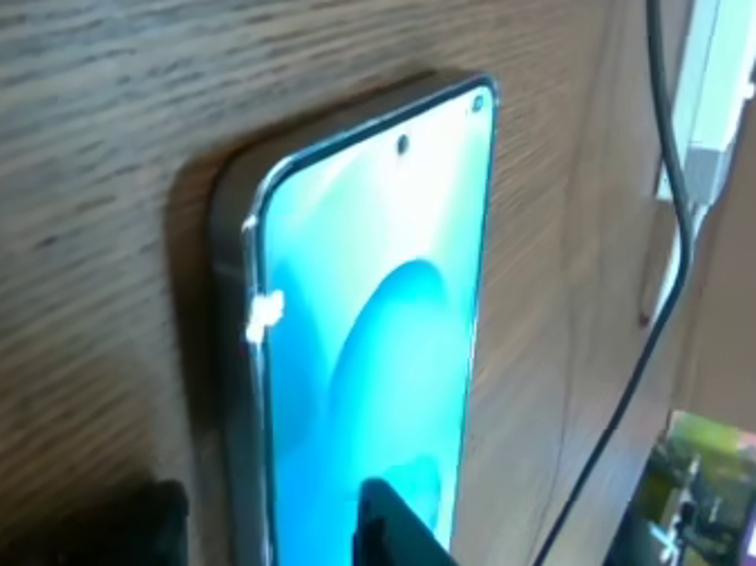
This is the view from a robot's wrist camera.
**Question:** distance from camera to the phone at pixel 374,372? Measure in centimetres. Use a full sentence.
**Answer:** The phone at pixel 374,372 is at a depth of 11.8 cm.

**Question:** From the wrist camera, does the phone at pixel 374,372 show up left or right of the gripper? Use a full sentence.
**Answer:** Horizontally, the phone at pixel 374,372 is offset from the gripper to the right.

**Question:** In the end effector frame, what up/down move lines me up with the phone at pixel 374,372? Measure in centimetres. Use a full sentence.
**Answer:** Relative to where the jaws point in the wrist view, the phone at pixel 374,372 is 0.4 cm up.

